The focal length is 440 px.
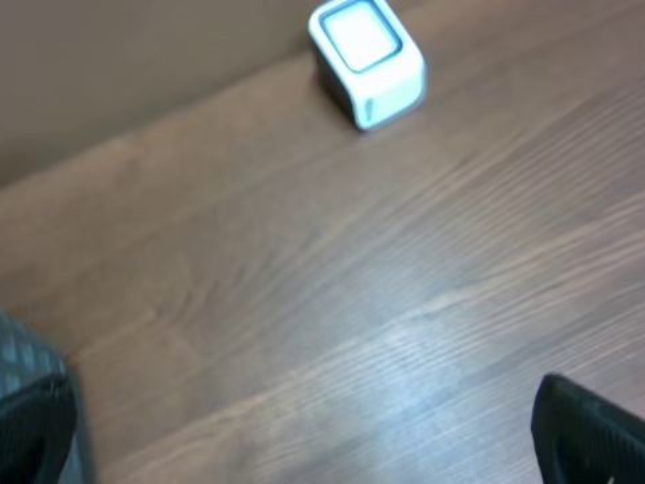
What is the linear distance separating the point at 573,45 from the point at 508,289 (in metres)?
0.337

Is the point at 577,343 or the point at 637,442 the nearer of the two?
the point at 637,442

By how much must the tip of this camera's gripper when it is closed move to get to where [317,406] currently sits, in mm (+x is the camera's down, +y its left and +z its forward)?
(109, -2, 284)

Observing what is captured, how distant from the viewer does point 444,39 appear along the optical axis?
569 mm

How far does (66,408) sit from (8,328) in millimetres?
287

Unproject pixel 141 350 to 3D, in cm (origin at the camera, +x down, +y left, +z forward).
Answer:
(10.6, 17.8, 41.7)

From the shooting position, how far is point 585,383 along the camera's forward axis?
368 millimetres

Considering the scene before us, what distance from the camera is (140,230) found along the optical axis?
1.580 ft

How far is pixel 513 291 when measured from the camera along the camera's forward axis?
1.344ft

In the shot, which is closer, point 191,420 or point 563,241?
point 191,420

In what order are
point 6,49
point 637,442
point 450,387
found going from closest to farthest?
point 637,442
point 450,387
point 6,49

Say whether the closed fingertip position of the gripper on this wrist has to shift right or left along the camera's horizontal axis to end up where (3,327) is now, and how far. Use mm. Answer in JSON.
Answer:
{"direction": "left", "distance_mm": 227}

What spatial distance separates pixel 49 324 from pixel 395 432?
14.27 inches

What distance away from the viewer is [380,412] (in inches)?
14.65

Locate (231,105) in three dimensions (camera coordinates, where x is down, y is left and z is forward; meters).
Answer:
(-0.176, 0.118, 0.556)

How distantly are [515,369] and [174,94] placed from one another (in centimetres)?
50.0

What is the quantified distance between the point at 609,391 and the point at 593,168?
0.731 feet

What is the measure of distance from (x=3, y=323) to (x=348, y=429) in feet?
0.927

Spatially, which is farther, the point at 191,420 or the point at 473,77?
the point at 473,77

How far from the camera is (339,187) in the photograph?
1.577 ft

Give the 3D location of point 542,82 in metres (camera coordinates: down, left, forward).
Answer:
(-0.185, -0.254, 0.520)

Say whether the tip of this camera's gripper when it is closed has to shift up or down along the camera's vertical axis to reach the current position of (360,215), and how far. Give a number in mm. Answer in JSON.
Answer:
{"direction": "up", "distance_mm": 61}

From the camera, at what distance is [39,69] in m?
0.463

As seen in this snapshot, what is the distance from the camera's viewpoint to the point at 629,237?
0.423 meters

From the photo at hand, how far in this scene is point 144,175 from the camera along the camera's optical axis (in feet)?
1.699

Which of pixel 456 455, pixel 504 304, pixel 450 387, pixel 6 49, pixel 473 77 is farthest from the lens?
pixel 473 77

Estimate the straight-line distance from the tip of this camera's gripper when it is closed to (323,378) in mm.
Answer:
307
